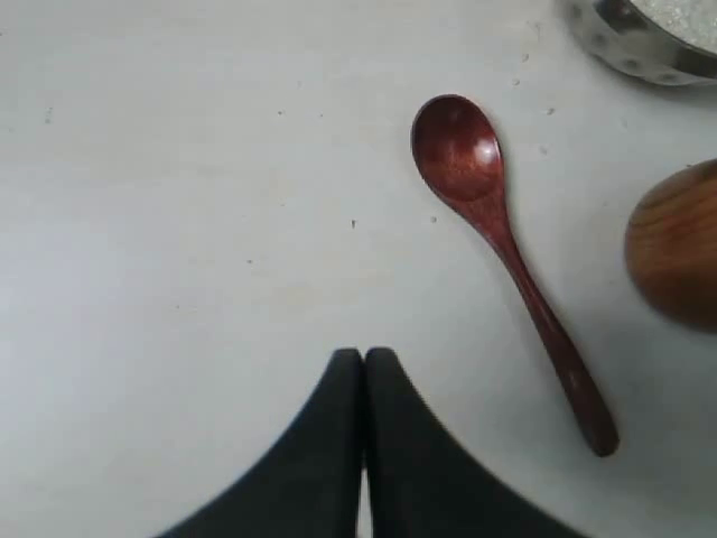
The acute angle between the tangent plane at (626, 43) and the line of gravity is 9 deg.
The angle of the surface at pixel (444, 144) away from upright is 74 deg.
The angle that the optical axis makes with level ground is 79 deg.
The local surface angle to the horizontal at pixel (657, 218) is 82 deg.
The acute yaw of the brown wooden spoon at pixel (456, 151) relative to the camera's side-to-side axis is 58 deg.
